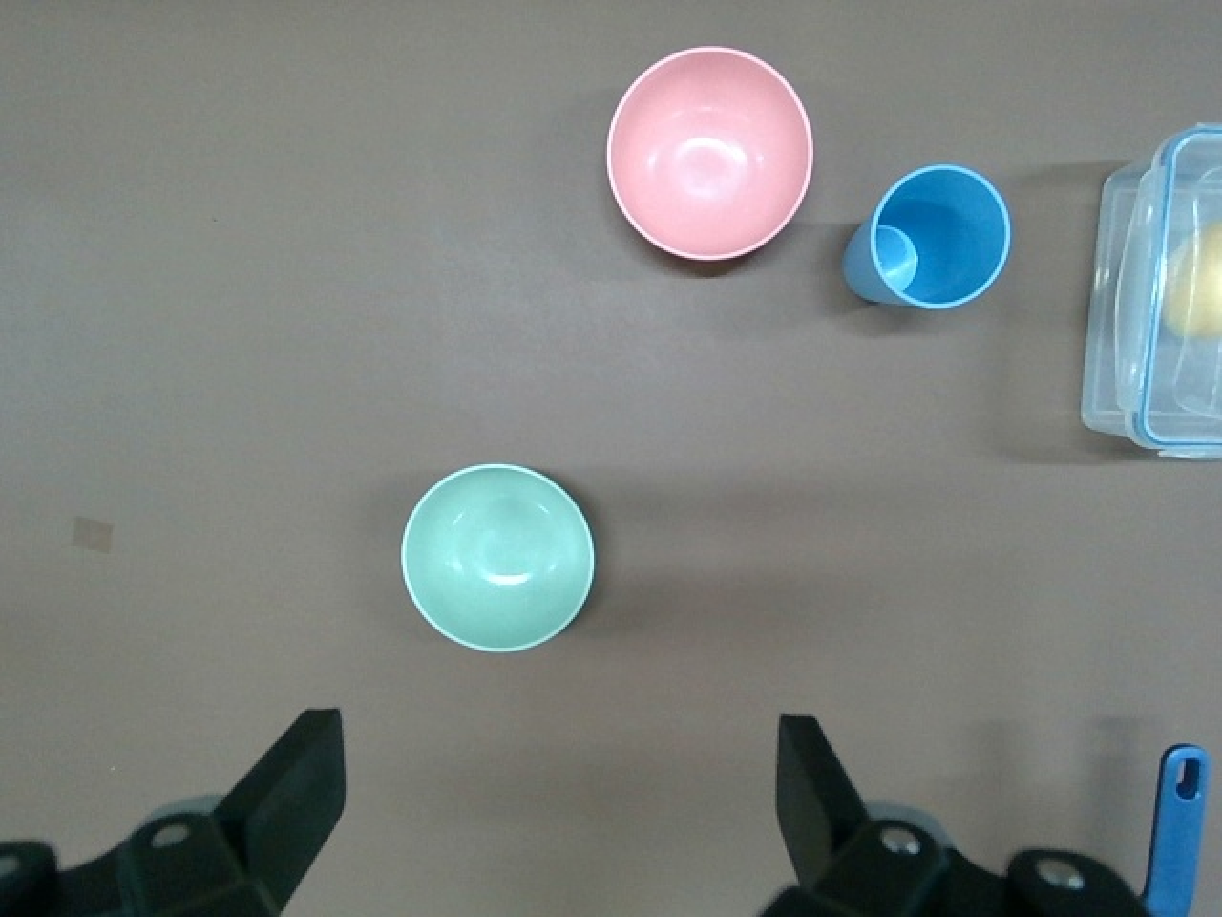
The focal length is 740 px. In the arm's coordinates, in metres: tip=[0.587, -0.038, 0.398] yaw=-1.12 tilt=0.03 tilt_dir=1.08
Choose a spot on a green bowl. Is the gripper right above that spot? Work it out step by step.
Green bowl: at (499, 545)
Where the gripper would land: (607, 493)
Offset right in the image ≈ -0.083 m
Offset up in the image ≈ -0.039 m
Image right, in the arm's axes = (cos(yaw), sin(yaw)) = (cos(-1.12), sin(-1.12)) = (0.436, -0.900)
Image up, in the arm's axes = (-sin(yaw), cos(yaw)) = (0.900, 0.436)
Move = offset right * image right + offset up * image up = -0.083 * (0.436, -0.900) + (-0.039) * (0.900, 0.436) = (-0.071, 0.058) m
Target = tip + move = (0.587, -0.038) + (-0.071, 0.058) = (0.516, 0.020) m
Distance to move = sqrt((-0.071)^2 + 0.058^2) = 0.092 m
Lined up (within 0.02 m)? 0.092 >= 0.02, so no
